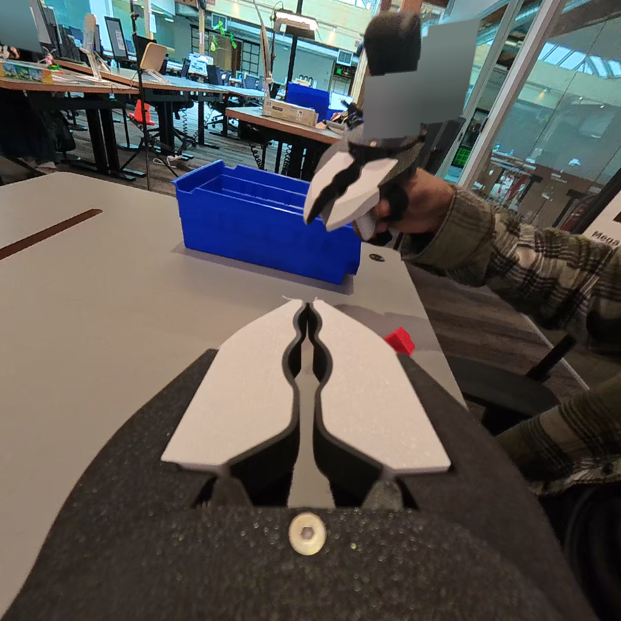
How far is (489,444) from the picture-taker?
0.219ft

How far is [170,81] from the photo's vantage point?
10.923 feet

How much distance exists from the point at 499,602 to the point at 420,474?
0.022 metres

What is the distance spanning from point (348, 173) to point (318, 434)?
282 mm

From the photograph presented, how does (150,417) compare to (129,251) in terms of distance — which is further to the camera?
(129,251)

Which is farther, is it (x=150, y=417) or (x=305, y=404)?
(x=305, y=404)

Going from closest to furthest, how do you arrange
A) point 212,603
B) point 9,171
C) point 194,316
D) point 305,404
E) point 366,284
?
point 212,603, point 305,404, point 194,316, point 366,284, point 9,171

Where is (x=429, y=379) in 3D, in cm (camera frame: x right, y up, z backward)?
(3.4, -2.0, -8.5)

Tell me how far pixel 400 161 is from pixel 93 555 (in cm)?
31.7

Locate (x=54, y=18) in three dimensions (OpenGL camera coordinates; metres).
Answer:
(-2.232, 2.539, -2.798)

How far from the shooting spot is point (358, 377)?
85 millimetres

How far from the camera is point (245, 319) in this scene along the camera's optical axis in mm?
383

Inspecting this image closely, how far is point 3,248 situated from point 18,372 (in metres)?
0.239

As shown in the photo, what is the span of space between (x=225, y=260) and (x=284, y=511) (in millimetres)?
480

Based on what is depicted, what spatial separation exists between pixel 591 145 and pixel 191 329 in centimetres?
375.1

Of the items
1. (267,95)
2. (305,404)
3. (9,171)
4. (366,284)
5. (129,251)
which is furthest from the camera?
(9,171)

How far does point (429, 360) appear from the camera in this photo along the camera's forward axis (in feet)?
1.300

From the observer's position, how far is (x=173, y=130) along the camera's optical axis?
3836 mm

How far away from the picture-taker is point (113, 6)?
4682 millimetres

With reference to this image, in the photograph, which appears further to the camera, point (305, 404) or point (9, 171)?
point (9, 171)

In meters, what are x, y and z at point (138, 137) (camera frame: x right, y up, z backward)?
(-2.235, 2.231, -4.089)

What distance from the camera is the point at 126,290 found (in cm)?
38.0

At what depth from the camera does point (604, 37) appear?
2906 mm
